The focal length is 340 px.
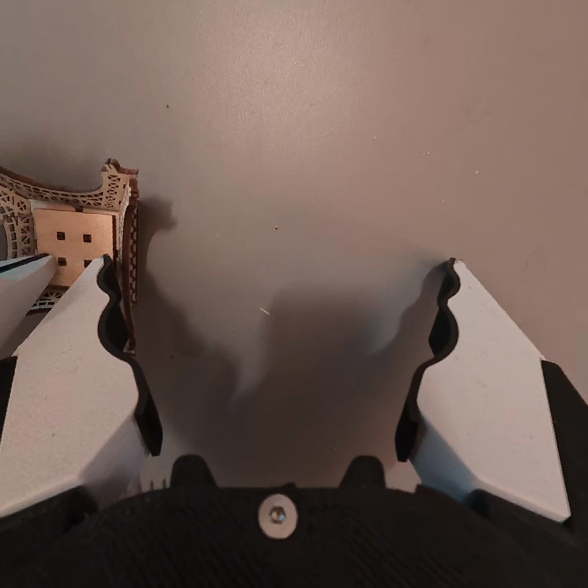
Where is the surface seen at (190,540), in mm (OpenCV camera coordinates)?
(-15, 34, 48)

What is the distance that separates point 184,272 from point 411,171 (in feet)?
0.344

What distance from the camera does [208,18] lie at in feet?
0.408

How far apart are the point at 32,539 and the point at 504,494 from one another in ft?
0.242

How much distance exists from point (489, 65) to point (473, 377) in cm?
12.0

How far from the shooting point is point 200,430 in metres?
0.170

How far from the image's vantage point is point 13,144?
0.137 m

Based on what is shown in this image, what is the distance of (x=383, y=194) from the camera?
0.461ft

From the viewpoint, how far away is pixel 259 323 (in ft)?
0.511

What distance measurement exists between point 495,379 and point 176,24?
6.29 inches

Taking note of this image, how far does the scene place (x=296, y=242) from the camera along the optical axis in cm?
14.6

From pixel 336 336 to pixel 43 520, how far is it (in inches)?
4.72

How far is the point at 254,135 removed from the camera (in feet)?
0.444

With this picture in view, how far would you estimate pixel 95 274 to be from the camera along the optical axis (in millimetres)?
107

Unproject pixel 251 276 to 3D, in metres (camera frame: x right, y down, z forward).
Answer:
(-0.020, -0.009, 0.150)

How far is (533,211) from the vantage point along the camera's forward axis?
0.464ft

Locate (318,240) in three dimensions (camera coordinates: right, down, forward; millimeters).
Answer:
(10, -24, 146)
